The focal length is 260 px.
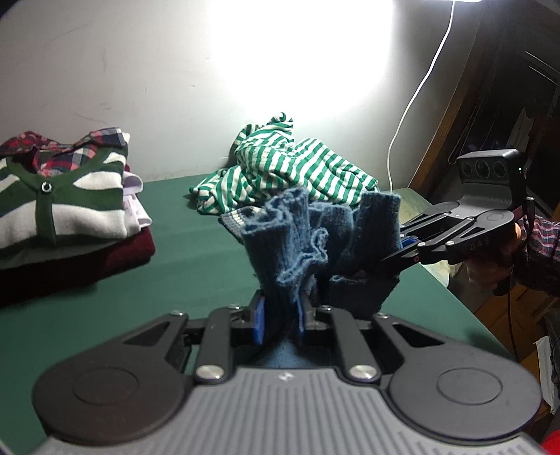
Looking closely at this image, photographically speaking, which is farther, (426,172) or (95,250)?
(426,172)

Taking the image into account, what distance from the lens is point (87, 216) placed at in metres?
0.194

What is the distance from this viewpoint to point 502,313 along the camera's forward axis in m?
1.114

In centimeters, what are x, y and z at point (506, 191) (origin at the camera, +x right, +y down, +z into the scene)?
(22.0, -4.2, 19.2)

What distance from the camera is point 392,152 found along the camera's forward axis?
1.014 m

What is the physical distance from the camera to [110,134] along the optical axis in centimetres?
28.0

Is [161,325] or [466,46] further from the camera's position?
[466,46]

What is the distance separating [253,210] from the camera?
42.4cm

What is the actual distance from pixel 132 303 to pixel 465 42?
159.8 cm

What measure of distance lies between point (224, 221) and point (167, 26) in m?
0.343

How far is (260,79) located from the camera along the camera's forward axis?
460mm

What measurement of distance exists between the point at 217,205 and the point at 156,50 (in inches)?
11.27

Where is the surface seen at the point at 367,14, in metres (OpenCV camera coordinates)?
(0.203, -0.557, 0.469)

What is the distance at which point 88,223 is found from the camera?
0.195 metres

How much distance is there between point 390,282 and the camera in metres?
0.217

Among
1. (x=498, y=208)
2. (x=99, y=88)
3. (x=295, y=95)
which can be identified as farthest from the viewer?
(x=295, y=95)

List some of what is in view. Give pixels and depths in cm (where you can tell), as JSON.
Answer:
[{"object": "white cable", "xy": [420, 87]}, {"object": "blue knitted garment", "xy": [298, 241]}, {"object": "green worktop", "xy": [196, 276], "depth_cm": 31.4}]

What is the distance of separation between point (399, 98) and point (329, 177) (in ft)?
1.887
